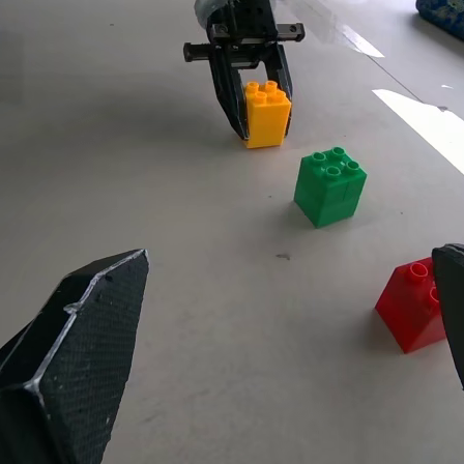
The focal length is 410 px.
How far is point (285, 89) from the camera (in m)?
0.31
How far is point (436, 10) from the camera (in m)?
0.50
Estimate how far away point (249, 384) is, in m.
0.19
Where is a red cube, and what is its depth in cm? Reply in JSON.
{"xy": [412, 303], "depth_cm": 19.0}
